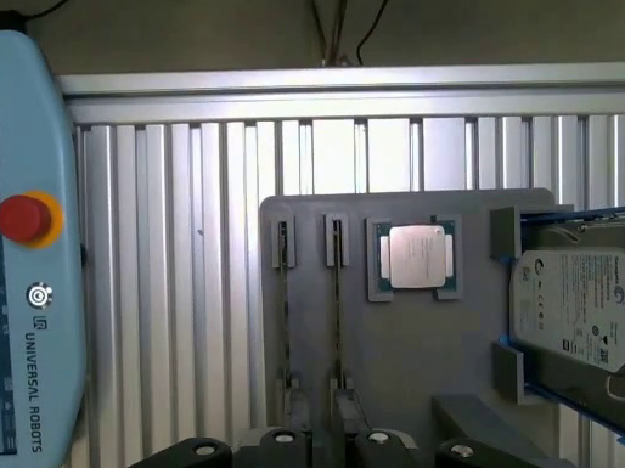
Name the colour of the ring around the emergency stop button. Yellow-orange
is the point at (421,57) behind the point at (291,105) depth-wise yes
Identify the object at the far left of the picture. It is a Universal Robots teach pendant.
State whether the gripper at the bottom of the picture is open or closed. Closed, or nearly closed
